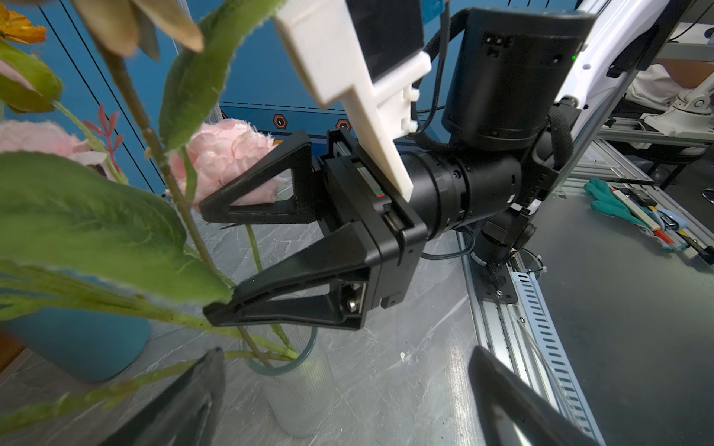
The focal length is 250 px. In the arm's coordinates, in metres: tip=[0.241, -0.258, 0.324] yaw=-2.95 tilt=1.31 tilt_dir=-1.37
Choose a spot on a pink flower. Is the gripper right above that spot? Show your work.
Pink flower: pixel (227, 146)
Where the gripper would land: below the image
Gap right in the image ≈ -0.072 m
Gap up in the image ≈ 0.106 m
Image right, in the arm's axes = (cos(yaw), sin(yaw)) = (cos(-2.95), sin(-2.95)) = (-0.982, -0.190)
Image up, in the arm's axes = (-sin(yaw), cos(yaw)) = (0.190, -0.982)
Move = gap right * image right + gap up * image up = -0.072 * (-0.982, -0.190) + 0.106 * (0.190, -0.982) = (0.091, -0.090) m
Target = tip + move = (0.241, -0.258) + (0.091, -0.090) = (0.332, -0.348) m
Length of the move = sqrt(0.091^2 + (-0.090)^2) = 0.128 m
Lined up (within 0.02 m)? 0.128 >= 0.02, so no
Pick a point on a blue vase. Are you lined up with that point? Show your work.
Blue vase: pixel (93, 344)
Where the gripper would land: below the image
Gap right in the image ≈ -0.338 m
Gap up in the image ≈ 0.108 m
Image right, in the arm's axes = (cos(yaw), sin(yaw)) = (cos(-2.95), sin(-2.95)) = (-0.982, -0.190)
Image up, in the arm's axes = (-sin(yaw), cos(yaw)) = (0.190, -0.982)
Move = gap right * image right + gap up * image up = -0.338 * (-0.982, -0.190) + 0.108 * (0.190, -0.982) = (0.352, -0.042) m
Target = tip + move = (0.241, -0.258) + (0.352, -0.042) = (0.593, -0.300) m
Length of the move = sqrt(0.352^2 + (-0.042)^2) = 0.354 m
Lined up (within 0.02 m)? 0.354 >= 0.02, so no
